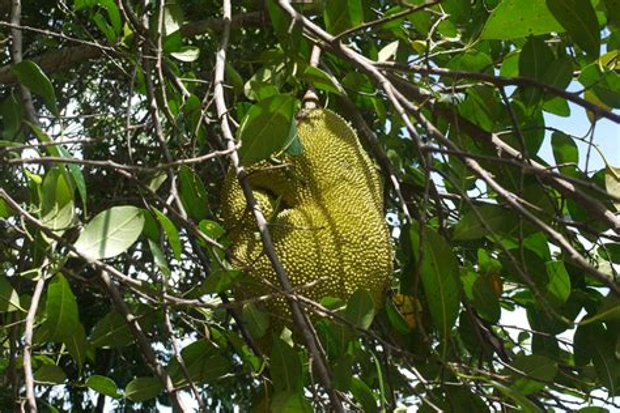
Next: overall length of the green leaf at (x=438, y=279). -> 0.5 feet.
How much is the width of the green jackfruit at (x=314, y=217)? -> 0.8 feet.
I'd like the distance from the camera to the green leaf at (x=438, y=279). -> 6.5 feet.
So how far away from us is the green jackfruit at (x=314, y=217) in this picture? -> 7.3 feet.
